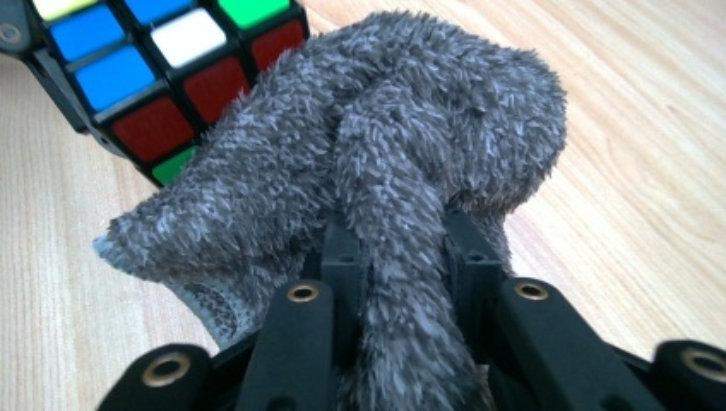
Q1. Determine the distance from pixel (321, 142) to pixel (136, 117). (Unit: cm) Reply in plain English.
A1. Measured in 3D, the distance from pixel (321, 142) to pixel (136, 117) is 5.9cm.

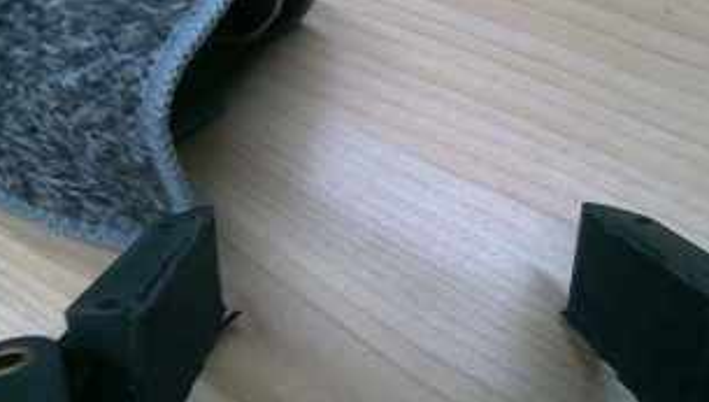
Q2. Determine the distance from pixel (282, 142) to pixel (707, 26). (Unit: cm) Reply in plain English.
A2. Measured in 3D, the distance from pixel (282, 142) to pixel (707, 26) is 12.9cm.

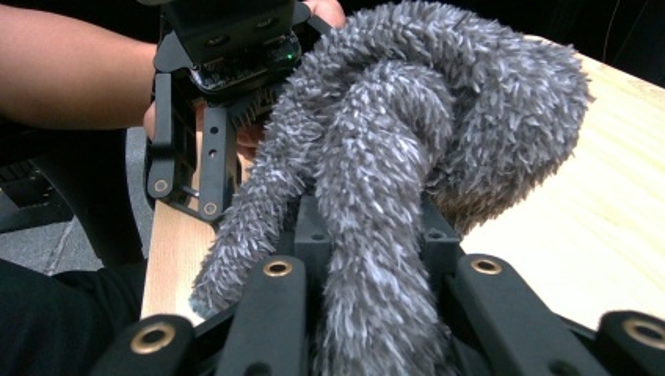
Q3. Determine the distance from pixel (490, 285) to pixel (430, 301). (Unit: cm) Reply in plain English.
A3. Measured in 3D, the distance from pixel (490, 285) to pixel (430, 301) is 1.2cm.

